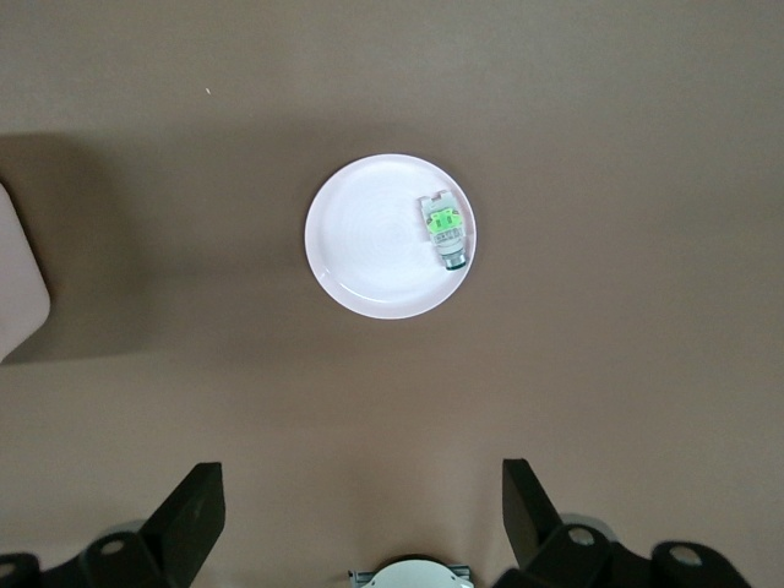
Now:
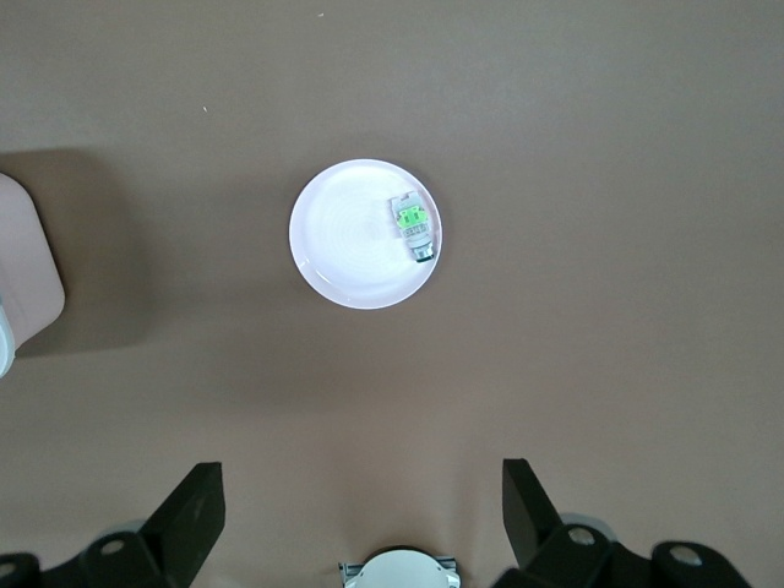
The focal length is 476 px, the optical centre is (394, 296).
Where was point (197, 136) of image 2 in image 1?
[199, 122]
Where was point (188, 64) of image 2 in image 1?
[187, 36]
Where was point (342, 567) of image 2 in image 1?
[352, 575]
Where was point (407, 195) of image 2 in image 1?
[439, 195]
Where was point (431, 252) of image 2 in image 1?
[464, 260]
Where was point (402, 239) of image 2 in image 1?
[431, 243]
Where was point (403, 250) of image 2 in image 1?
[431, 255]
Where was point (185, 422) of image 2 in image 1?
[187, 432]
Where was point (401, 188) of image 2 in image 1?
[431, 186]
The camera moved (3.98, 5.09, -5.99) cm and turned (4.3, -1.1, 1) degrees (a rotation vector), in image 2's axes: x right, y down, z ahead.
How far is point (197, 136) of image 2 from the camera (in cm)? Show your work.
Same point in image 1: (199, 122)
Lens distortion: small
Without the rotation = (199, 122) rotated by (-4.3, 1.1, -1) degrees = (211, 166)
Disparity in y = 166 − 136 = 30 px
Pixels from centre = 166 − 296 = -130 px
Depth = (focal length × move down − pixels from centre × move ahead) ÷ disparity = (476 × 5.09 − (-130) × (-5.99)) ÷ 30 = (2422.84 − 778.7) ÷ 30 = 1644.14 ÷ 30 = 54.8 cm
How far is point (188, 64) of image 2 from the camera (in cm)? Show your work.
Same point in image 1: (187, 36)
Lens distortion: small
Without the rotation = (187, 36) rotated by (-4.3, 1.1, -1) degrees = (201, 86)
Disparity in y = 86 − 64 = 22 px
Pixels from centre = 86 − 296 = -210 px
Depth = (focal length × move down − pixels from centre × move ahead) ÷ disparity = (476 × 5.09 − (-210) × (-5.99)) ÷ 22 = (2422.84 − 1257.9) ÷ 22 = 1164.94 ÷ 22 = 53.0 cm
